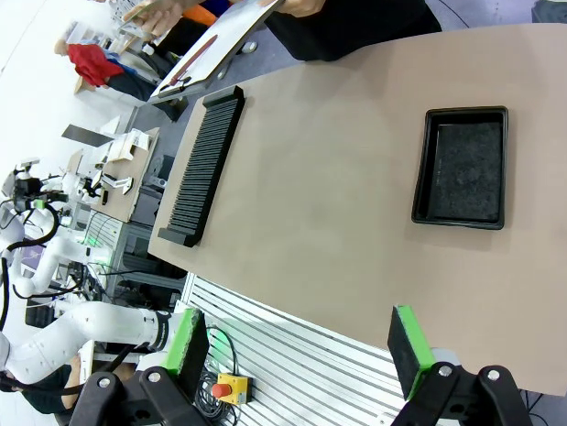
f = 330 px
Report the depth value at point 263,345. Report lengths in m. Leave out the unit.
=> 0.812
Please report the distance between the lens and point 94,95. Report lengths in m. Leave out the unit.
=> 4.217
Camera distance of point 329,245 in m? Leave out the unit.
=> 0.582
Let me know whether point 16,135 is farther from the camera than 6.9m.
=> no
